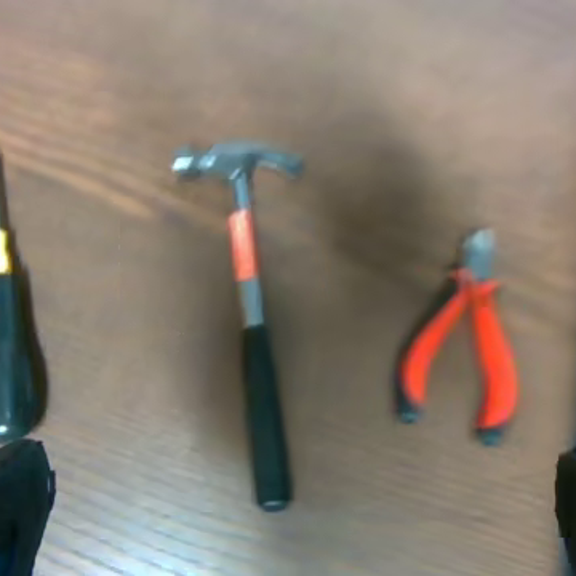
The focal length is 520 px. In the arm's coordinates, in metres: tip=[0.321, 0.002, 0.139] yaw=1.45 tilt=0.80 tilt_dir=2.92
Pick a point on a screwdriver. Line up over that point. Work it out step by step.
Screwdriver: pixel (0, 327)
Where the gripper would land: (270, 471)
Error right in the image ≈ -0.123 m
Error up in the image ≈ 0.060 m
Image right, in the arm's axes = (cos(yaw), sin(yaw)) = (cos(1.45), sin(1.45)) = (0.121, 0.993)
Image up, in the arm's axes = (-sin(yaw), cos(yaw)) = (-0.993, 0.121)
Move = error right · image right + error up · image up = -0.123 · (0.121, 0.993) + 0.060 · (-0.993, 0.121) = (-0.074, -0.115) m
Goal = tip + move = (0.321, 0.002) + (-0.074, -0.115) = (0.247, -0.113) m
Length of the move = √((-0.074)² + (-0.115)²) = 0.137 m
Already lined up (within 0.02 m)? 0.137 ≥ 0.02, so no
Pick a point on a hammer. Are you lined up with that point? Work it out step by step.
Hammer: pixel (247, 320)
Where the gripper would land: (270, 471)
Error right in the image ≈ -0.013 m
Error up in the image ≈ 0.069 m
Image right, in the arm's axes = (cos(yaw), sin(yaw)) = (cos(1.45), sin(1.45)) = (0.121, 0.993)
Image up, in the arm's axes = (-sin(yaw), cos(yaw)) = (-0.993, 0.121)
Move = error right · image right + error up · image up = -0.013 · (0.121, 0.993) + 0.069 · (-0.993, 0.121) = (-0.070, -0.005) m
Goal = tip + move = (0.321, 0.002) + (-0.070, -0.005) = (0.251, -0.003) m
Length of the move = √((-0.070)² + (-0.005)²) = 0.070 m
Lined up (within 0.02 m)? 0.070 ≥ 0.02, so no
